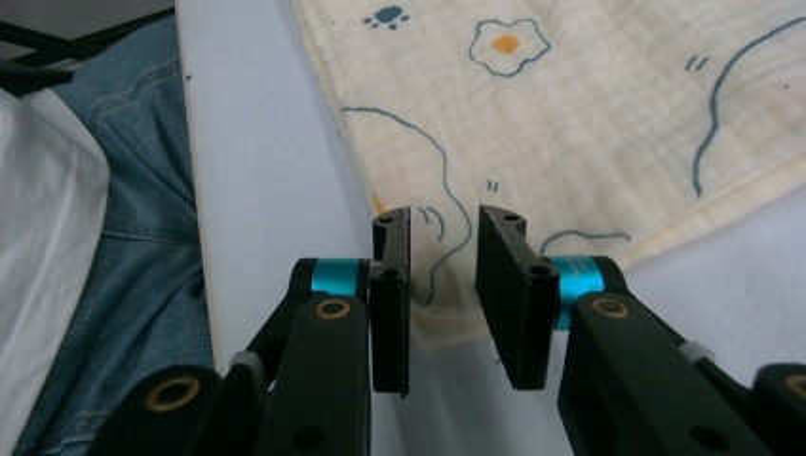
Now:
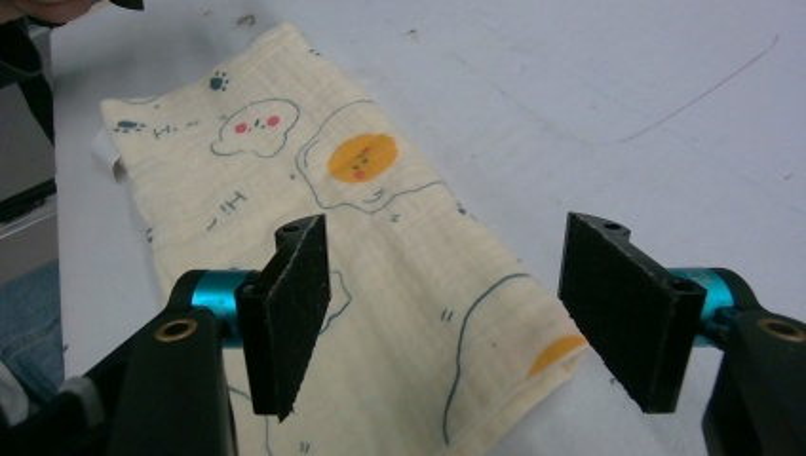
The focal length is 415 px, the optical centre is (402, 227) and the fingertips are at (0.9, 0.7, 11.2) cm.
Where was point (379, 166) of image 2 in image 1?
out of view
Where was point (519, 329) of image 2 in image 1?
out of view
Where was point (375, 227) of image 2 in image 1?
out of view
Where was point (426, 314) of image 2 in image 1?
[660, 65]
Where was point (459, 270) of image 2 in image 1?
[721, 12]
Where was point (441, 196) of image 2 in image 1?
out of view
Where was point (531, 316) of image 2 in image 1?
out of view
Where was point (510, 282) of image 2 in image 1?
[804, 24]
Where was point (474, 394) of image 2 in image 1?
[744, 143]
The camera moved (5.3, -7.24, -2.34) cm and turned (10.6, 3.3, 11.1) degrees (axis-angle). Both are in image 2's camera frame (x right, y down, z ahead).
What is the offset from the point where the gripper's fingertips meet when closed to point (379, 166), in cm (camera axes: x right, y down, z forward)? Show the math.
Same point in image 1: out of view, so can't triangulate
Estimated depth ≈ 20.0 cm
Right of the camera = (x - centre x) · depth / focal length = (379 - 402) · 20.0 / 415 = -1.1 cm
Down from the camera = (y - centre y) · depth / focal length = (166 - 227) · 20.0 / 415 = -2.9 cm
From the fingertips = (right, down, depth) - fingertips = (-1.1, -2.9, 20.0) - (0.9, 0.7, 11.2) = (-2.0, -3.6, 8.8) cm
Between the fingers? no
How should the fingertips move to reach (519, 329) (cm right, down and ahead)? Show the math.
Same point in image 1: out of view, so can't triangulate
Estimated depth ≈ 14.0 cm
Right of the camera = (x - centre x) · depth / focal length = (519 - 402) · 14.0 / 415 = 3.9 cm
Down from the camera = (y - centre y) · depth / focal length = (329 - 227) · 14.0 / 415 = 3.4 cm
From the fingertips = (right, down, depth) - fingertips = (3.9, 3.4, 14.0) - (0.9, 0.7, 11.2) = (3.0, 2.7, 2.8) cm
Between the fingers? no
